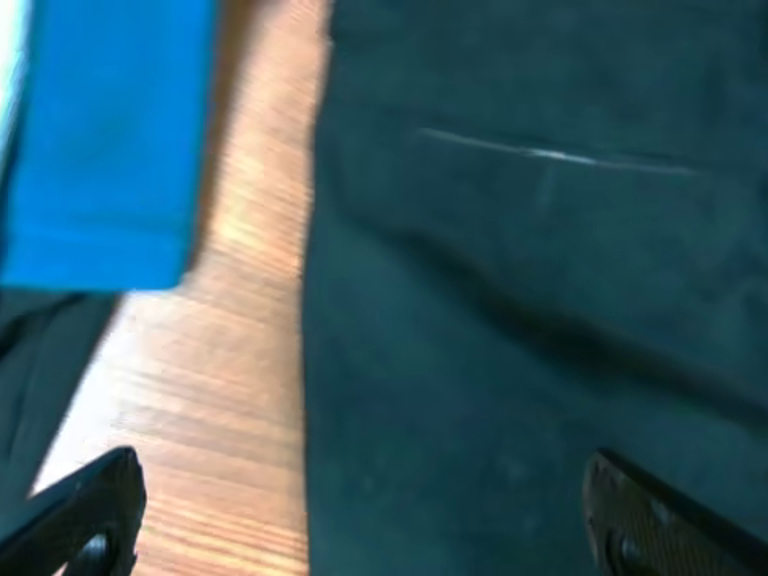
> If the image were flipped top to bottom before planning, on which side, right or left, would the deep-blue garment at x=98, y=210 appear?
left
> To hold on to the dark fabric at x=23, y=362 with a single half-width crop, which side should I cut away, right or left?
right
